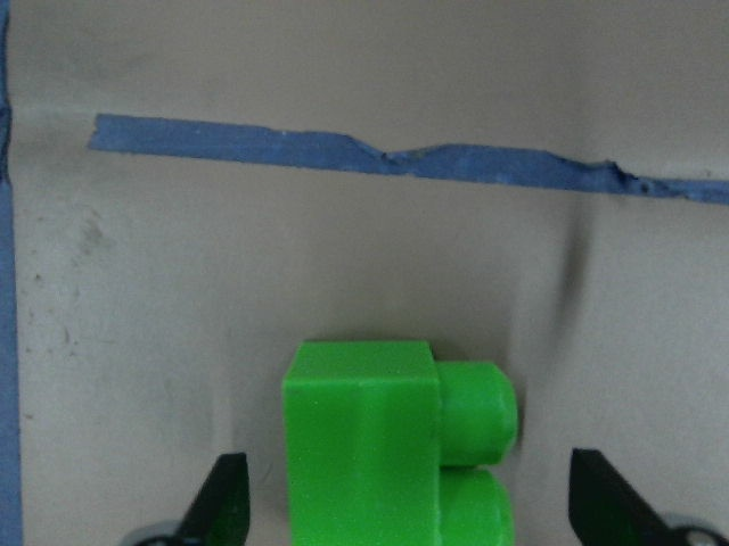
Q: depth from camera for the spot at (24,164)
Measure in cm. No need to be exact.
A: Around 15 cm.
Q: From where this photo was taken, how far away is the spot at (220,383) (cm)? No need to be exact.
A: 16 cm, roughly.
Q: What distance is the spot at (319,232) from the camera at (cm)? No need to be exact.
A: Around 15 cm.
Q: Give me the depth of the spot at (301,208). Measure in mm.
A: 151 mm from the camera.
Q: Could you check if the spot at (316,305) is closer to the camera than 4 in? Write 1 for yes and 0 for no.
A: 0
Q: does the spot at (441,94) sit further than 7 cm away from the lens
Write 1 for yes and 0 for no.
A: 1
